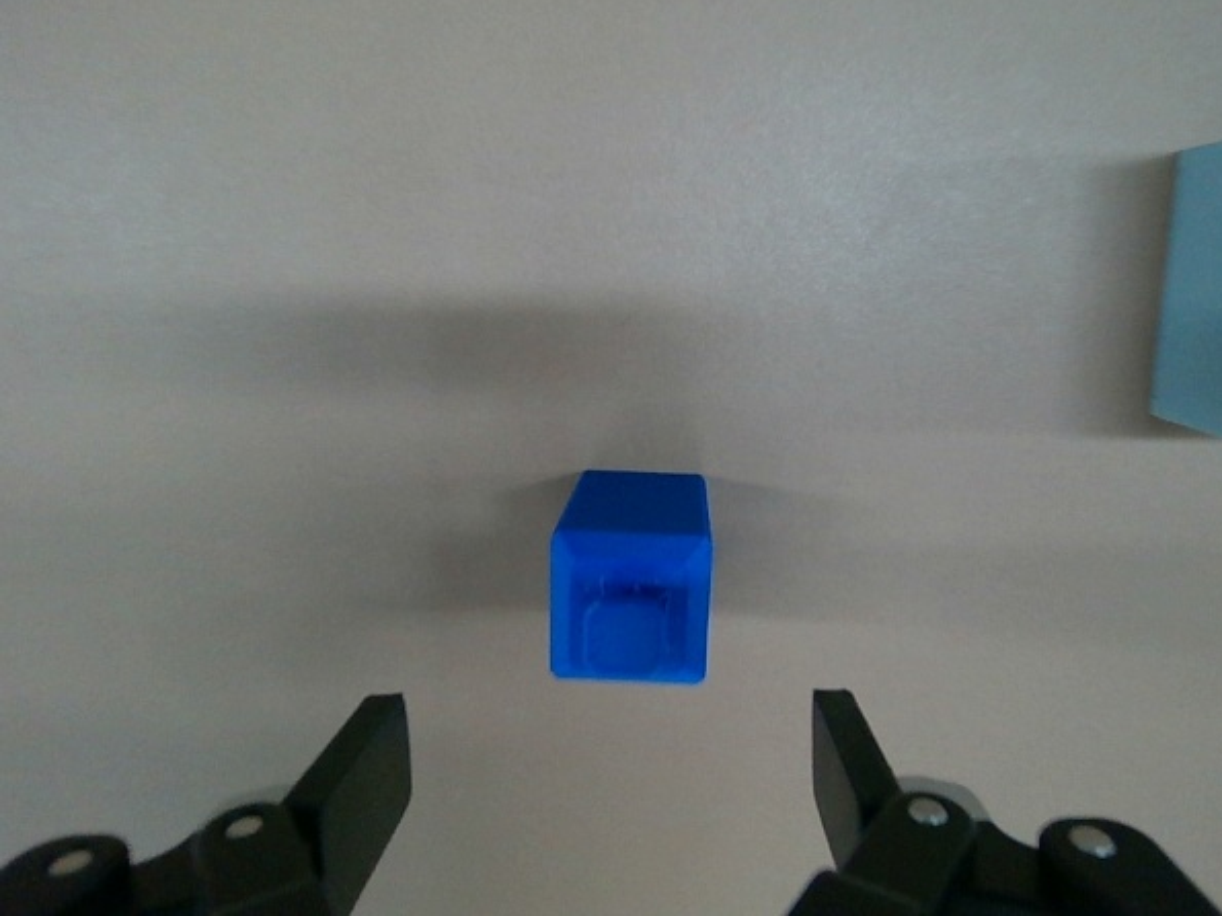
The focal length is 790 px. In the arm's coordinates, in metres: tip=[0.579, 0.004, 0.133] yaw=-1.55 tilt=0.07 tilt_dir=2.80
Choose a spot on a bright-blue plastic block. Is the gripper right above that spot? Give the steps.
Bright-blue plastic block: at (631, 541)
Going straight down, the gripper lands at: (639, 561)
Error right in the picture ≈ -0.003 m
Error up in the picture ≈ 0.005 m
Picture right, in the arm's axes = (cos(yaw), sin(yaw)) = (cos(-1.55), sin(-1.55)) = (0.021, -1.000)
Picture up, in the arm's axes = (-sin(yaw), cos(yaw)) = (1.000, 0.021)
Move = error right × picture right + error up × picture up = -0.003 × (0.021, -1.000) + 0.005 × (1.000, 0.021) = (0.005, 0.003) m
Goal = tip + move = (0.579, 0.004) + (0.005, 0.003) = (0.584, 0.007) m
Distance to move = √(0.005² + 0.003²) = 0.006 m
Lined up (within 0.02 m)? 0.006 < 0.02, so yes
